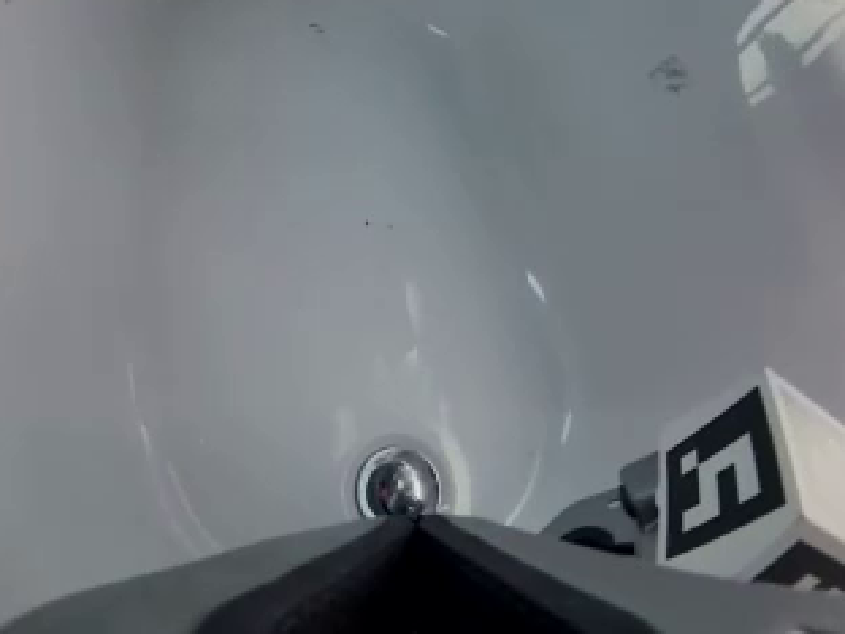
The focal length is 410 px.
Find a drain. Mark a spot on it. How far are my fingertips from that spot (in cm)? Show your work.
Where the fingertips would meet: pixel (441, 512), depth ≈ 11.0 cm
Drain: pixel (396, 486), depth ≈ 29.9 cm
Forward = object depth − fingertip depth = 29.9 − 11.0 = 18.9 cm
Right of the fingertips ≈ -2.1 cm
Down from the fingertips ≈ 7.0 cm
Distance = √(forward² + right² + down²) = √(18.9² + (-2.1)² + 7.0²) = 20.3 cm
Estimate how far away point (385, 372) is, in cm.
32.8
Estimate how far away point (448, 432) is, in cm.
33.0
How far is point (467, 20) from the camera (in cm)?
49.6
